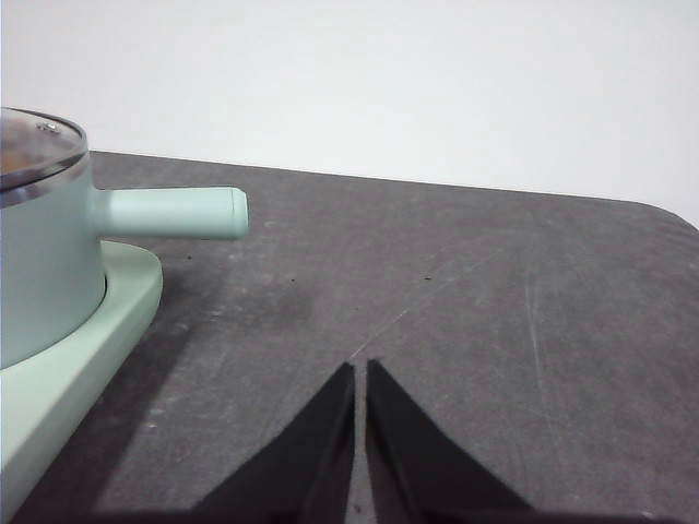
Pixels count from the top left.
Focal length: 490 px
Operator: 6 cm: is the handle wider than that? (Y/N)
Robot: N
